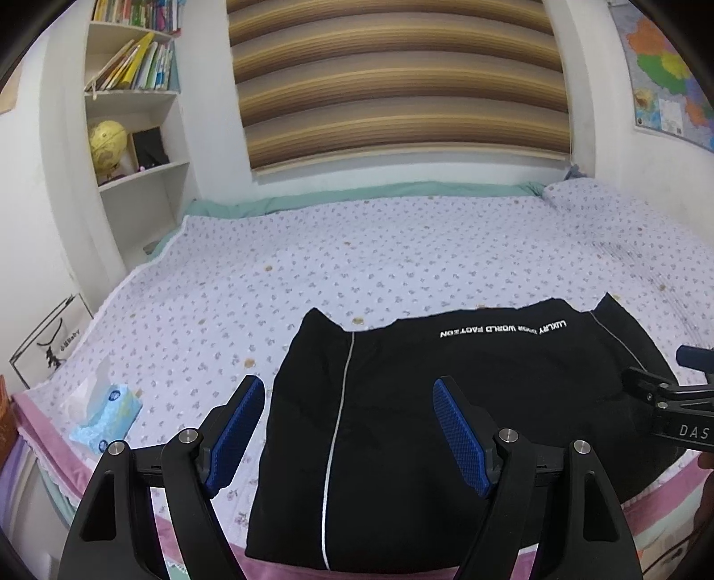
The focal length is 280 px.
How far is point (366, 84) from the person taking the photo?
82.1 cm

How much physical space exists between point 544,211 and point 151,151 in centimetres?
169.0

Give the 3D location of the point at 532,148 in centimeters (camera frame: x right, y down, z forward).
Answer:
(77.2, -66.9, 85.9)

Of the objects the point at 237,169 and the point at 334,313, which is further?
the point at 237,169

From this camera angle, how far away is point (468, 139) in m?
0.90

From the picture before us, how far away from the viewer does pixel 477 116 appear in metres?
0.83

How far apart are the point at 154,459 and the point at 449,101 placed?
122.0 centimetres

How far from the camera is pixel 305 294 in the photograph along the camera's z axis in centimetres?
63.5

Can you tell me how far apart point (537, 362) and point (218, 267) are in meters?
0.86

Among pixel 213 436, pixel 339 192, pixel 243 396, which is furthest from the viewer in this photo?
pixel 339 192

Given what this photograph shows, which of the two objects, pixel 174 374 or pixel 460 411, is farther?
pixel 174 374

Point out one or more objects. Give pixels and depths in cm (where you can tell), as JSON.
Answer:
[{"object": "lilac floral quilt", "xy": [357, 250], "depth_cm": 76.0}, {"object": "blue tissue pack", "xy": [105, 413]}, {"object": "black garment", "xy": [401, 394], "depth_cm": 29.2}, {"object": "bookshelf", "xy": [134, 112]}]

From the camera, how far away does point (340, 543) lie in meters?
0.17

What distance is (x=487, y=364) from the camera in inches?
11.07

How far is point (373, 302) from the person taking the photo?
0.59 meters

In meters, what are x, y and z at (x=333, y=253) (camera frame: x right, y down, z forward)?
(-0.050, -0.144, 0.766)

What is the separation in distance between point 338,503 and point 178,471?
7.63 inches

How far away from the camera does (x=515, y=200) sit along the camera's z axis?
34.84 inches
